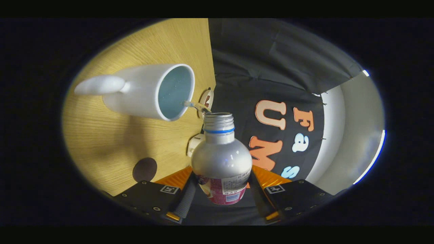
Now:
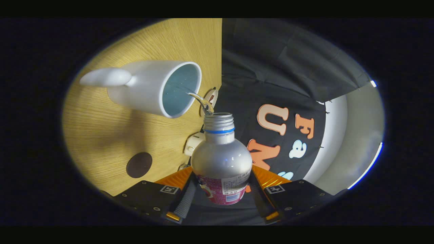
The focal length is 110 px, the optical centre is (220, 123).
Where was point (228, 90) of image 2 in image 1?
[223, 89]
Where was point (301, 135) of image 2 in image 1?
[301, 128]
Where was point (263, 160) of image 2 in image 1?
[267, 156]
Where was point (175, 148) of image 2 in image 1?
[178, 152]
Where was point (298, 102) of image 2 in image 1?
[295, 96]
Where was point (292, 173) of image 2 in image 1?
[298, 167]
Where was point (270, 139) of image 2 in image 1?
[271, 134]
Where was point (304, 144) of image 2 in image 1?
[306, 137]
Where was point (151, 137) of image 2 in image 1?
[152, 142]
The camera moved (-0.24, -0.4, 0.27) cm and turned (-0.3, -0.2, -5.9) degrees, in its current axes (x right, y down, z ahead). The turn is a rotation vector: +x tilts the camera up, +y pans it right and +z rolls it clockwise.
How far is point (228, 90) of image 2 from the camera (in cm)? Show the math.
Same point in image 1: (223, 89)
Lens distortion: too large to triangulate
Depth by eye ≈ 75.8 cm
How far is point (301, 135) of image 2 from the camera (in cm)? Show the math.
Same point in image 1: (301, 128)
Lens distortion: too large to triangulate
Depth by eye ≈ 68.0 cm
